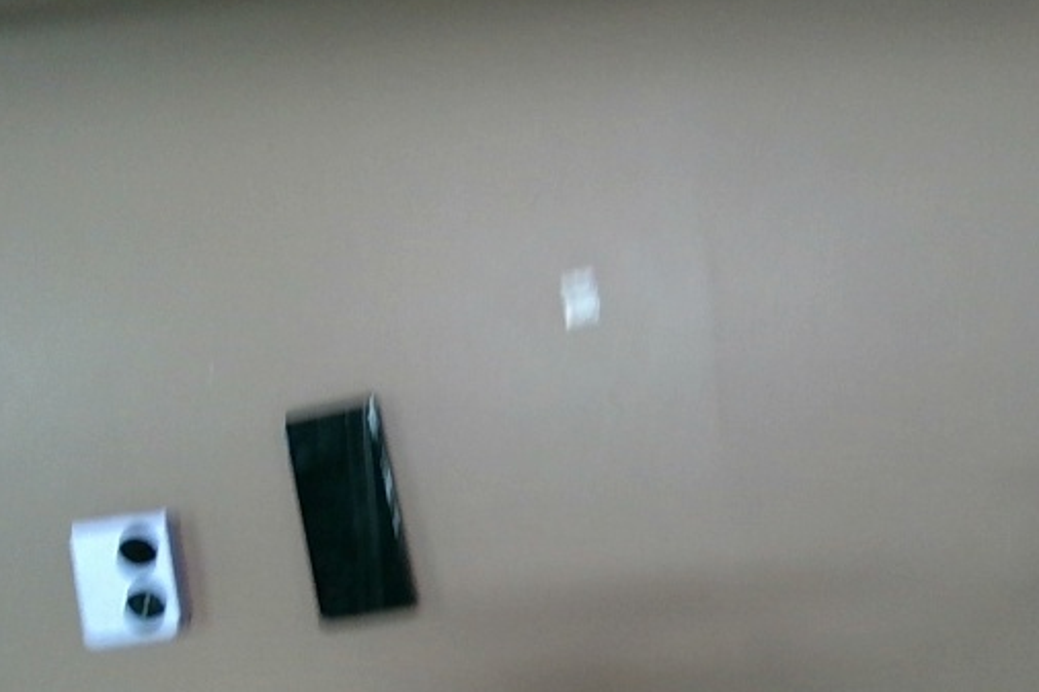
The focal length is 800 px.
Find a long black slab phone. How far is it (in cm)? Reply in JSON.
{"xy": [352, 508], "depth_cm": 57.7}
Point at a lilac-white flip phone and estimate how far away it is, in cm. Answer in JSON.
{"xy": [130, 580], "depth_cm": 58.0}
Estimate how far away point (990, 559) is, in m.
0.552
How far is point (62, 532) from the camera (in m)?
0.597
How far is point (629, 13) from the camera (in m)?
0.562
